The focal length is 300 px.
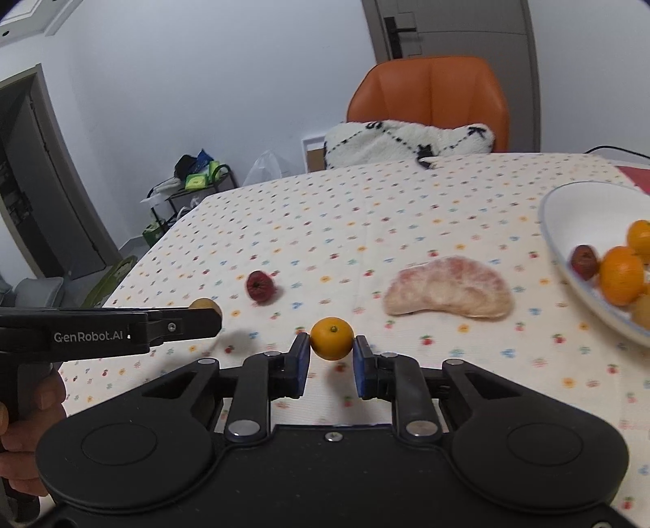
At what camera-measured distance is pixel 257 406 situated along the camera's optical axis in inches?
2.55

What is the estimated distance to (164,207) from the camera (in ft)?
6.349

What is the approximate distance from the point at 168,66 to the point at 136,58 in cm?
31.1

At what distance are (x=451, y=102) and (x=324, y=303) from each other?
2.507 ft

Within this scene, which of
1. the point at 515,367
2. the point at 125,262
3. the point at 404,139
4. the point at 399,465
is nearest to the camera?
the point at 399,465

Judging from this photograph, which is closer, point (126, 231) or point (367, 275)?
point (367, 275)

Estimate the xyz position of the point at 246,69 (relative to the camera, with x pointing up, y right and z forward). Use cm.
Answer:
(111.9, -49.0, 138.9)

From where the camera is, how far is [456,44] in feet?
3.740

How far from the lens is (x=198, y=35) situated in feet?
4.098

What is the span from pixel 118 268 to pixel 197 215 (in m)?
2.398

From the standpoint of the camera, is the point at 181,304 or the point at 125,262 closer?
the point at 181,304

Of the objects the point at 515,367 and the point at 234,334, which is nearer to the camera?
the point at 515,367

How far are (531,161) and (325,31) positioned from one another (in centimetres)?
141.1

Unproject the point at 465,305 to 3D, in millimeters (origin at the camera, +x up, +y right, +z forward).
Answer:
(-24, 86, 185)

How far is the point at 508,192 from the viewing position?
0.990ft

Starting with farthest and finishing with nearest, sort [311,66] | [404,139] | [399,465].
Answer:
[311,66] > [404,139] > [399,465]

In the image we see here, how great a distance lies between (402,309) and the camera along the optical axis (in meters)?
0.201

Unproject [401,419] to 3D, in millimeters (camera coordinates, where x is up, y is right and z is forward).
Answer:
(-34, 15, 61)

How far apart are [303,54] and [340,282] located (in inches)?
62.02

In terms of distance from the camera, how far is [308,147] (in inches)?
63.55

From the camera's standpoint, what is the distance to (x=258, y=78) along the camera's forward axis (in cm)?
142.6

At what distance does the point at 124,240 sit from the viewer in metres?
2.346

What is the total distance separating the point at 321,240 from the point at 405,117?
2.257 feet
